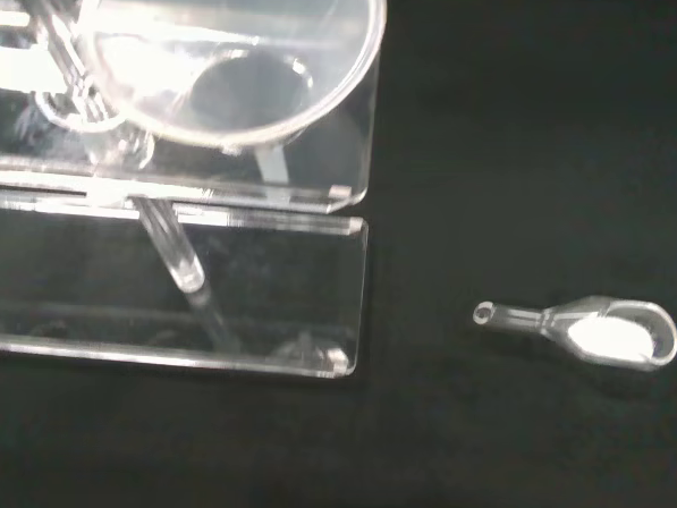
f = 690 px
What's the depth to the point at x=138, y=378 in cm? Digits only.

37.7

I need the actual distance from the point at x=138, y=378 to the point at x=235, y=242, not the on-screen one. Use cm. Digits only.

9.4

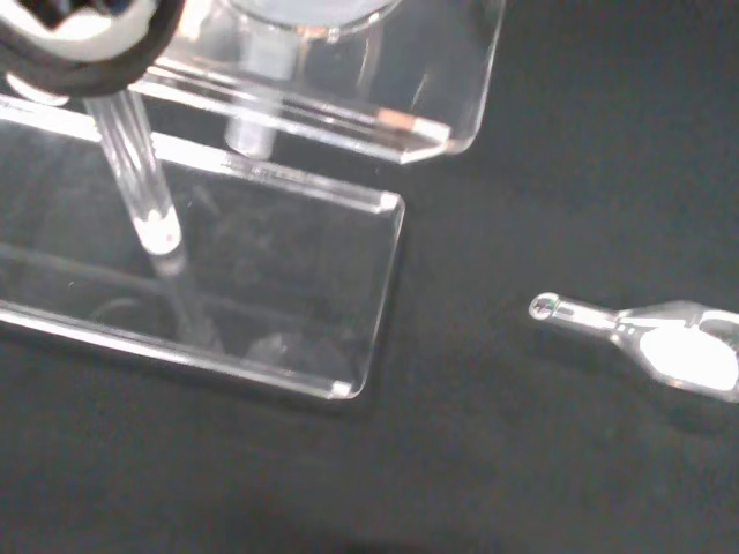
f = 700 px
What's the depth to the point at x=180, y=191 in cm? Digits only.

31.6

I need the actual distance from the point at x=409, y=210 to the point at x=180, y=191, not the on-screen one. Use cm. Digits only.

10.4

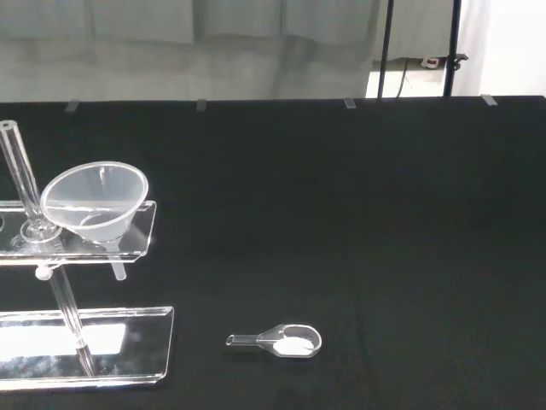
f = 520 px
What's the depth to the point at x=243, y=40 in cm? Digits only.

112.4

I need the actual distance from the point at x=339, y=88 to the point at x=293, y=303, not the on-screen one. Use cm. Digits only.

70.1

